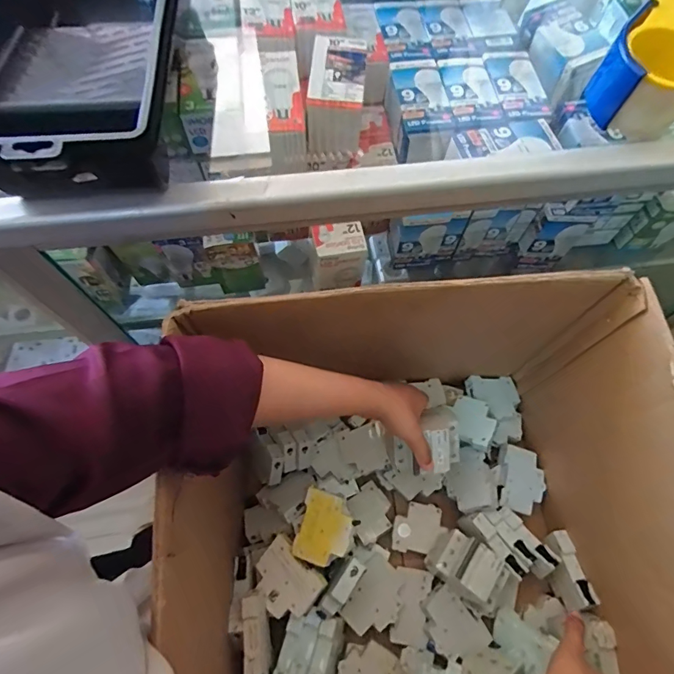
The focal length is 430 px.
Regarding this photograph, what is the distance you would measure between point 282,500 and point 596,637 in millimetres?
391

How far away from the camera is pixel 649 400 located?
0.38 m

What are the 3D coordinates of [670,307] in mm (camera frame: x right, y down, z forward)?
(610, -54, 780)

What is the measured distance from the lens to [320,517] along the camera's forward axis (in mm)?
524

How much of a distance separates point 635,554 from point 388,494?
28.9 centimetres

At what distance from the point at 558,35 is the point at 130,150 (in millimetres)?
564

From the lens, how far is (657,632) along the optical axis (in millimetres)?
445

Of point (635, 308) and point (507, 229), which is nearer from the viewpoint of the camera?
point (635, 308)

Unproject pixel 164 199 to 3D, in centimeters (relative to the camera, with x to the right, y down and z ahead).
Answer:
(-15.2, -12.1, 37.6)

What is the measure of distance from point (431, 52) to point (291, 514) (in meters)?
0.64

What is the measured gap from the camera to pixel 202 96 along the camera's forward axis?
43.1 centimetres

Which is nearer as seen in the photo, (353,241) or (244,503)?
(353,241)

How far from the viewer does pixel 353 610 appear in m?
0.53

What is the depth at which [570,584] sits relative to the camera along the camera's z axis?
521mm

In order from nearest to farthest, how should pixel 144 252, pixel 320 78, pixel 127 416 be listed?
1. pixel 127 416
2. pixel 320 78
3. pixel 144 252

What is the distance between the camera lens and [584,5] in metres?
0.65

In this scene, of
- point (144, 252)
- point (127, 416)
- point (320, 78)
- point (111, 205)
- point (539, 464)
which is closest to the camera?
point (127, 416)

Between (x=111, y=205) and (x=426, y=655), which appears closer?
(x=111, y=205)

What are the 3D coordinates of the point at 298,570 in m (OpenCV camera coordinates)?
(-0.046, 0.279, 0.509)

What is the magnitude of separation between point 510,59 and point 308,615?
29.29 inches

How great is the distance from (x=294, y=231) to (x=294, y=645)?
53.8 centimetres

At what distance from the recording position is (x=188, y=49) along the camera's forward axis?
458 millimetres

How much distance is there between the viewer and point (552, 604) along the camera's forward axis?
550mm
